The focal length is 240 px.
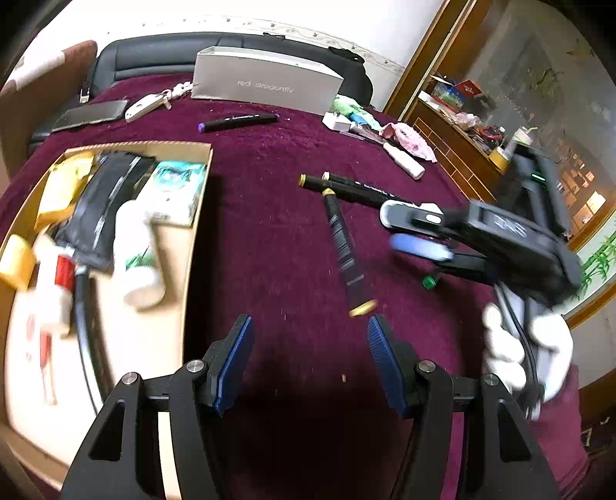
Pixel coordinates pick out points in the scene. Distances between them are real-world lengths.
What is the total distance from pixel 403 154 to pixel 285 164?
26.3 cm

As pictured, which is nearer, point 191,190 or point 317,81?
point 191,190

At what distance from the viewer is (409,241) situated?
0.217 metres

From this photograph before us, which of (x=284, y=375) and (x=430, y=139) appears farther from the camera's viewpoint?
(x=430, y=139)

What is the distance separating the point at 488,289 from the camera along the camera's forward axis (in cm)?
30.2

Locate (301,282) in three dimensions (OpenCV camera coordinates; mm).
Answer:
(-6, 19, 200)

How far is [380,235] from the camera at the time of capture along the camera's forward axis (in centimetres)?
27.1

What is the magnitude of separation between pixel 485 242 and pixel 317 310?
0.140 meters

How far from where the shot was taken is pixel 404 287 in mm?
237

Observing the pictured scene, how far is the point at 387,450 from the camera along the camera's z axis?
0.133m

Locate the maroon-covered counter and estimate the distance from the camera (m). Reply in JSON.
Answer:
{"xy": [269, 239], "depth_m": 0.215}

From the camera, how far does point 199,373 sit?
0.225 ft

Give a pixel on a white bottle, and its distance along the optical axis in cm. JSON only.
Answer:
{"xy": [137, 249], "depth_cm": 12.6}

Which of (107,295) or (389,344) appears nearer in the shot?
(389,344)

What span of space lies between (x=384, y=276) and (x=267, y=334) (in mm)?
135

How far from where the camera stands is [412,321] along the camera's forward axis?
0.703 feet

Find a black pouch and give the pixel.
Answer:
(104, 207)

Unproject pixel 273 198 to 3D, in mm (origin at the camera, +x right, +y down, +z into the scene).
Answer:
(-38, -66, 247)

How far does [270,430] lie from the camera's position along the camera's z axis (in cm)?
12.4

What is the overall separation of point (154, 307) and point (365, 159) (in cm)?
38.4
